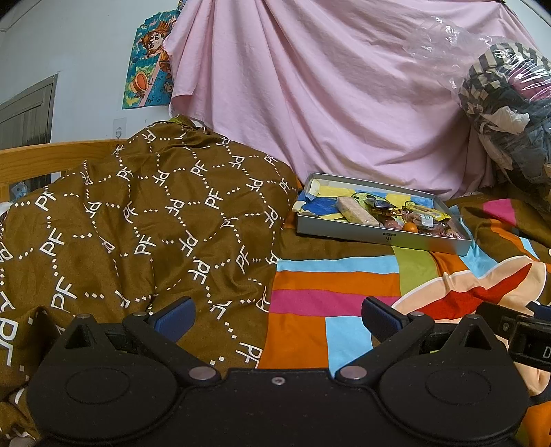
<question>What's the camera's distance to pixel <432, 244>?
Options: 41.2 centimetres | 10.8 centimetres | 21.1 centimetres | 5.5 centimetres</question>
<answer>41.2 centimetres</answer>
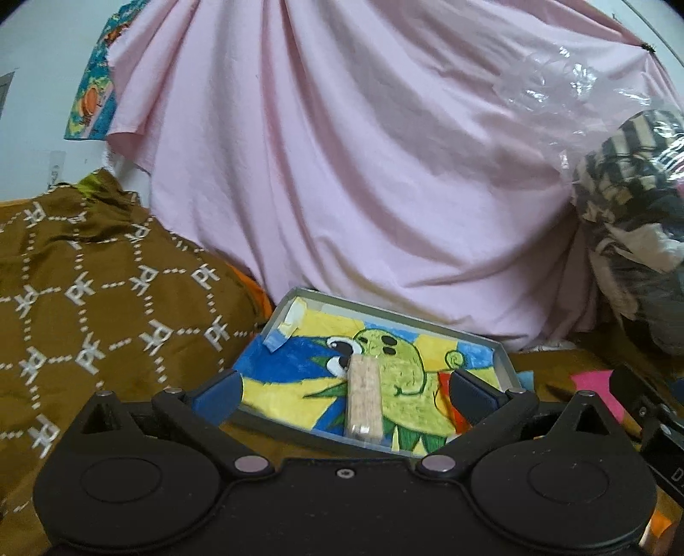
<question>What's the camera's distance to pixel <363, 182>?
Options: 21.4 centimetres | 45.5 centimetres</question>
<answer>45.5 centimetres</answer>
